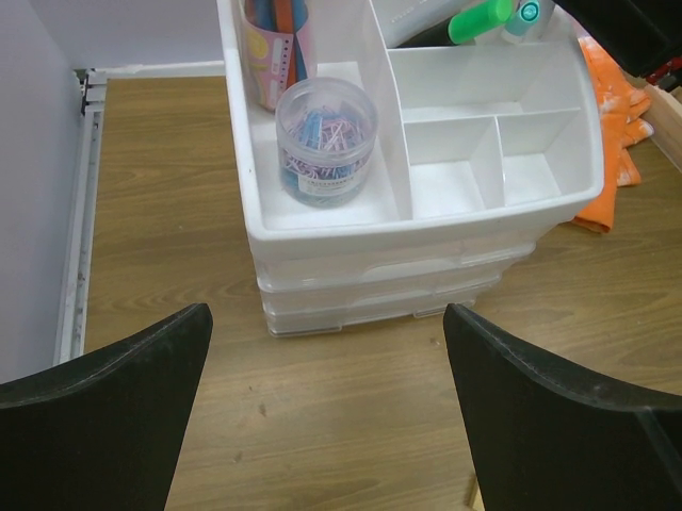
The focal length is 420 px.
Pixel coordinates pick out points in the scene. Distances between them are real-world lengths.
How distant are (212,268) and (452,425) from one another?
0.305m

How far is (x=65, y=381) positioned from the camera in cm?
8.0

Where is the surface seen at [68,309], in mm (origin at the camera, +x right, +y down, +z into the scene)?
(-302, 54, 454)

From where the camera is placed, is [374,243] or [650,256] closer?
[374,243]

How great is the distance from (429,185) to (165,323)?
0.699 feet

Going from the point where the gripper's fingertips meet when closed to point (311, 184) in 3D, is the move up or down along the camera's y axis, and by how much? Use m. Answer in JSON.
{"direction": "up", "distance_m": 0.065}

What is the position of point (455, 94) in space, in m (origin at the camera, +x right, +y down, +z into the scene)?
(0.083, -0.124, 0.309)

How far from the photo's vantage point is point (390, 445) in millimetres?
411

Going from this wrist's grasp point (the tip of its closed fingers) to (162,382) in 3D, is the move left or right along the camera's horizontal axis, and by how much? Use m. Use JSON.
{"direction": "left", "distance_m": 0.042}

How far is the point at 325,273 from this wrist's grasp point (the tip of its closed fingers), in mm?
158

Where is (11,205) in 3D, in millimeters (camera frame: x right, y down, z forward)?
(-329, -54, 408)

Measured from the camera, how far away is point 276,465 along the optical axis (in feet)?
1.291

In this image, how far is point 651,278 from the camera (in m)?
0.519

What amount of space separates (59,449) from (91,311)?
1.379 ft

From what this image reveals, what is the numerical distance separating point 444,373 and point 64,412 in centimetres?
41.5

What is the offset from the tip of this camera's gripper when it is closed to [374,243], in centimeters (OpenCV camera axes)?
(2.6, -3.0, 11.5)

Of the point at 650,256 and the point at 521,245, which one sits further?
the point at 650,256

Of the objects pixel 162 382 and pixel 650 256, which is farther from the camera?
pixel 650 256

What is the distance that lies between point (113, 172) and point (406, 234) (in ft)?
1.331

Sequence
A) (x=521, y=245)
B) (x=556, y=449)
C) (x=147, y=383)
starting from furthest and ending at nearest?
(x=521, y=245)
(x=147, y=383)
(x=556, y=449)

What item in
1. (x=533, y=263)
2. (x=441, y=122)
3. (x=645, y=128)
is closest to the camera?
(x=441, y=122)

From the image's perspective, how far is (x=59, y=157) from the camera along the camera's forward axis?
499 mm

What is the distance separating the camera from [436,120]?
0.857 feet

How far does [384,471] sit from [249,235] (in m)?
0.287

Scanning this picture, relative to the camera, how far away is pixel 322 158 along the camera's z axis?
0.232 meters

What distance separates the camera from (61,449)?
72mm

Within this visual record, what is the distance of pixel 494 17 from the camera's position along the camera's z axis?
244 mm
